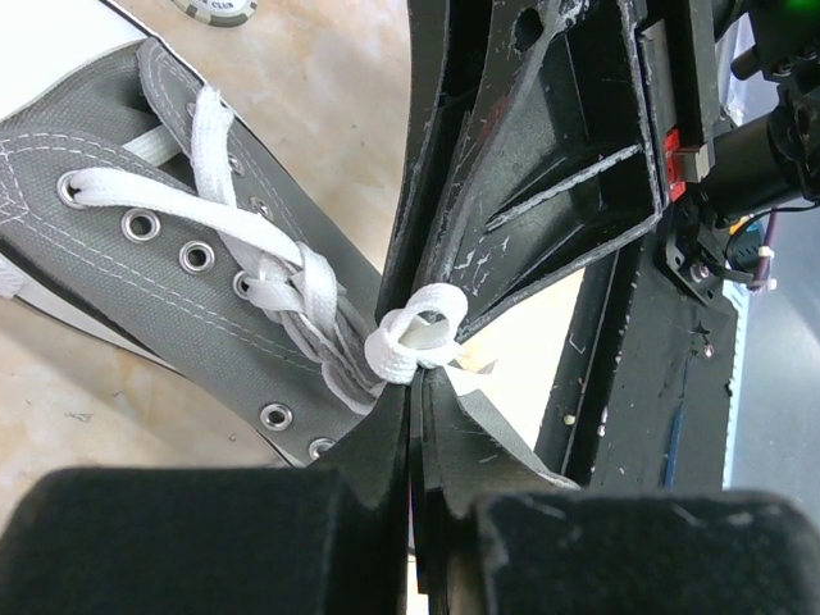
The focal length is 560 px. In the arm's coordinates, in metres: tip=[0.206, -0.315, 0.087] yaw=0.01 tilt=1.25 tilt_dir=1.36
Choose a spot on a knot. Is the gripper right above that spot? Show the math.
Knot: pixel (409, 345)
Going straight down, the gripper lands at: (311, 410)
Offset right in the image ≈ -0.013 m, ignoring height (the point only appears right of the landing spot because of the viewpoint)
Offset up in the image ≈ 0.004 m
Image right, in the arm's axes = (cos(yaw), sin(yaw)) = (cos(0.01), sin(0.01)) = (1.000, 0.010)
Image up, in the arm's axes = (-sin(yaw), cos(yaw)) = (-0.010, 1.000)
Move = offset right × image right + offset up × image up = -0.013 × (1.000, 0.010) + 0.004 × (-0.010, 1.000) = (-0.013, 0.004) m
Target = tip + move = (0.206, -0.315) + (-0.013, 0.004) = (0.193, -0.311) m
Distance to move = √((-0.013)² + 0.004²) = 0.014 m
Lined up (within 0.02 m)? 0.014 < 0.02, so yes
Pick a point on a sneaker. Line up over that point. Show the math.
Sneaker: pixel (77, 169)
Going straight down, the gripper lands at: (311, 410)
Offset right in the image ≈ -0.088 m
Offset up in the image ≈ 0.046 m
Image right, in the arm's axes = (cos(yaw), sin(yaw)) = (cos(0.01), sin(0.01)) = (1.000, 0.010)
Image up, in the arm's axes = (-sin(yaw), cos(yaw)) = (-0.010, 1.000)
Move = offset right × image right + offset up × image up = -0.088 × (1.000, 0.010) + 0.046 × (-0.010, 1.000) = (-0.088, 0.045) m
Target = tip + move = (0.206, -0.315) + (-0.088, 0.045) = (0.118, -0.270) m
Distance to move = √((-0.088)² + 0.045²) = 0.099 m
Lined up before the move (within 0.02 m)? 0.099 ≥ 0.02, so no
